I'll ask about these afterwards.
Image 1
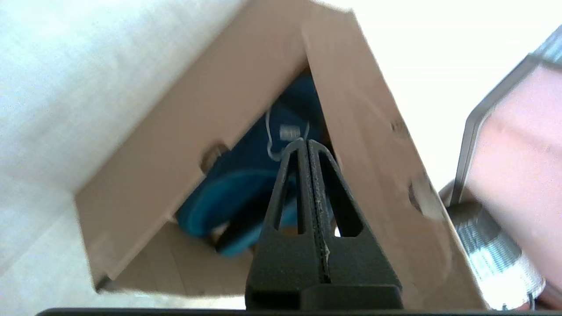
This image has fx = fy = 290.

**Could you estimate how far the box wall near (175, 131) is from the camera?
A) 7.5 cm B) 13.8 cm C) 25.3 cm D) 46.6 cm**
C) 25.3 cm

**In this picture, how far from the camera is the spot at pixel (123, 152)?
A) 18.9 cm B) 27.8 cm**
B) 27.8 cm

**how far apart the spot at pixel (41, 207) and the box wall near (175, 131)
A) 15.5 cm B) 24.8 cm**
A) 15.5 cm

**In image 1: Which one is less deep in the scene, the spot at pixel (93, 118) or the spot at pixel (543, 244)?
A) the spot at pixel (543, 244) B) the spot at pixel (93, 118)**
B) the spot at pixel (93, 118)

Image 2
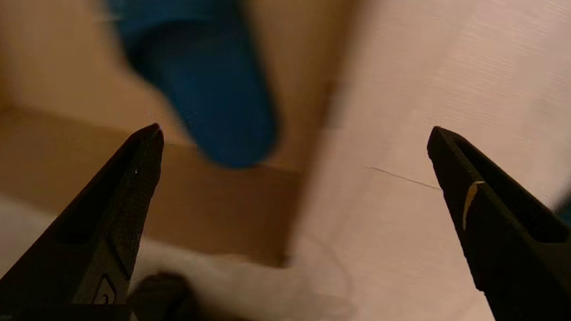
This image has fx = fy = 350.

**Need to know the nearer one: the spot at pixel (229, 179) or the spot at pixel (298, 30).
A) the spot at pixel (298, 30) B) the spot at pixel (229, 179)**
A) the spot at pixel (298, 30)

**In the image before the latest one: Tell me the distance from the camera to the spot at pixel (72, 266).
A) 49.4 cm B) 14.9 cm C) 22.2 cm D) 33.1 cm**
D) 33.1 cm

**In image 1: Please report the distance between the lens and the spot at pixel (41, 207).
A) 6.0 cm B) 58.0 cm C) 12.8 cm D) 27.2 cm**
D) 27.2 cm

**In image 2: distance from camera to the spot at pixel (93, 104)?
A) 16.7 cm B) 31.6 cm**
B) 31.6 cm

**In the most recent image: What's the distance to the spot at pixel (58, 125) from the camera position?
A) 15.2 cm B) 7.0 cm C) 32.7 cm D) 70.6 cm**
C) 32.7 cm

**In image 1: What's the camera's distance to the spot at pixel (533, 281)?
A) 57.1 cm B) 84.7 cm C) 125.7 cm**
B) 84.7 cm

